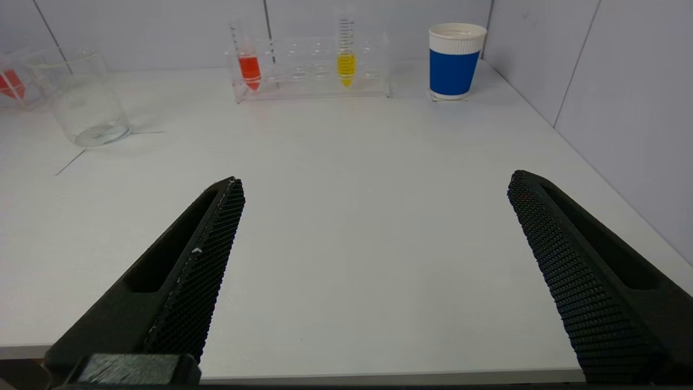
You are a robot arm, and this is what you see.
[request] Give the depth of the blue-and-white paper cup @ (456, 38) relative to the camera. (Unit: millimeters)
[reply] Roughly 454 millimeters from the viewpoint.
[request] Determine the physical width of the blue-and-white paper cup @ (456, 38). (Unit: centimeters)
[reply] About 6.3 centimeters across.
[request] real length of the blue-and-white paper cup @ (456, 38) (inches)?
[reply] It comes to about 4.3 inches.
